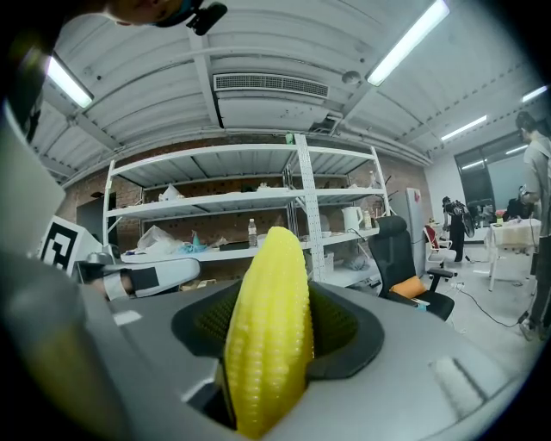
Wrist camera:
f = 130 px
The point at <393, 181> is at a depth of 213.7 centimetres.
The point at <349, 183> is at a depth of 178.3 centimetres.
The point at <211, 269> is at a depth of 140.2 centimetres.
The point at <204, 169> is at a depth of 123.6 centimetres.
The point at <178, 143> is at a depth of 148.9 centimetres.
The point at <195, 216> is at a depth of 144.0 centimetres.
